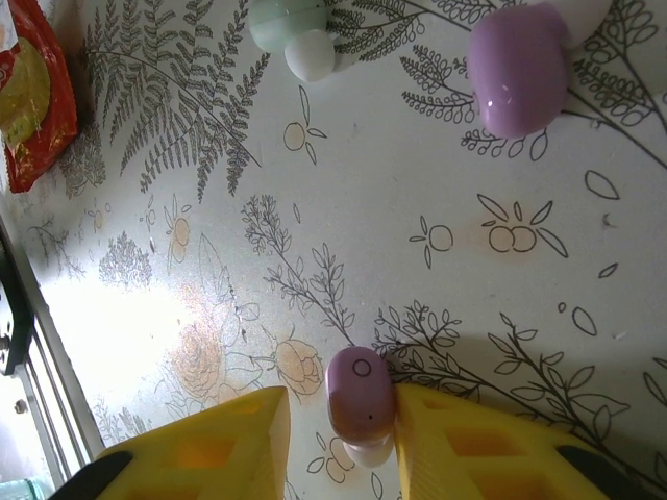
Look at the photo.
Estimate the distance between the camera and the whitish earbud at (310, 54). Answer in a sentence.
Along the camera's viewing axis, the whitish earbud at (310, 54) is 98 mm out.
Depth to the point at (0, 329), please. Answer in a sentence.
Measured from the camera, the point at (0, 329) is 313 mm away.
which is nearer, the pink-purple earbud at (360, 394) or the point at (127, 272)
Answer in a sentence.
Of the point at (127, 272) and the pink-purple earbud at (360, 394), the one nearer the lens is the pink-purple earbud at (360, 394).
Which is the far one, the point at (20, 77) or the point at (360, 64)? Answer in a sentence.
Of the point at (20, 77) and the point at (360, 64), the one with the larger depth is the point at (20, 77).
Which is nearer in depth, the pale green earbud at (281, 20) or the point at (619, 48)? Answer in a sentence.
The pale green earbud at (281, 20) and the point at (619, 48) differ in depth, and the closer of them is the point at (619, 48).
